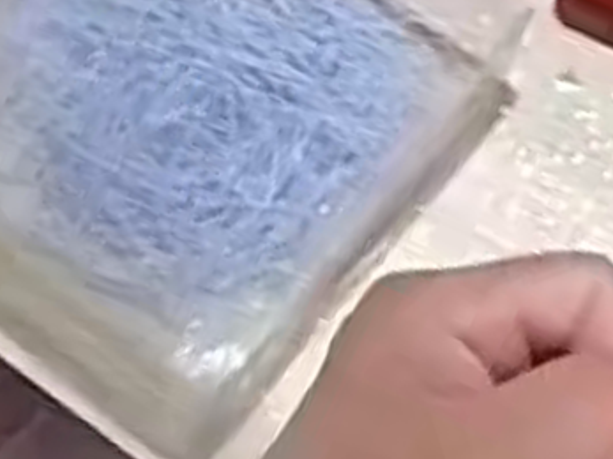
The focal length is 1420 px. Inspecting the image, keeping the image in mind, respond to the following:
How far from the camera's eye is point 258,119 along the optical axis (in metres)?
0.463

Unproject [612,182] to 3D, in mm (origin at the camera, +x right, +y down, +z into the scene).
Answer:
(103, -16, 476)

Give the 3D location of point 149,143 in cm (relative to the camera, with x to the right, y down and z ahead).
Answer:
(-5.1, -2.8, 46.3)

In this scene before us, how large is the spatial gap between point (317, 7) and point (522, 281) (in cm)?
22.4

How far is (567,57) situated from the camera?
1.625ft

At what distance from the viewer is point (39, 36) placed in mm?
487

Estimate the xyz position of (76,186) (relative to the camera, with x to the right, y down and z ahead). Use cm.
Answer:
(-7.5, -1.4, 46.4)

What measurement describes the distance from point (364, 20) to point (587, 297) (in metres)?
0.224

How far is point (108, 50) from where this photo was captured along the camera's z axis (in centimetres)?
47.9

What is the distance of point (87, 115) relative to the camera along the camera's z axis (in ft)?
1.548

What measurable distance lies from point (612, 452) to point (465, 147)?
0.732 ft

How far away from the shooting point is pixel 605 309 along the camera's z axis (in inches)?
11.25

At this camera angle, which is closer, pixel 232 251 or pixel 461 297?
pixel 461 297

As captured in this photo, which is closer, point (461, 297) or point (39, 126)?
point (461, 297)

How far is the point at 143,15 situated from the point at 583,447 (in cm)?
27.0

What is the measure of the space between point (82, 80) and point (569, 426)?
0.865 ft

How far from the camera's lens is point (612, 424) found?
0.264 m

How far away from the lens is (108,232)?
0.457 metres

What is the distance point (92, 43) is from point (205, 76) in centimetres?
4.3

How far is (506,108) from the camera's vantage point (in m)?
0.486

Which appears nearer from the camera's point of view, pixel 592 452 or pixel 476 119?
pixel 592 452
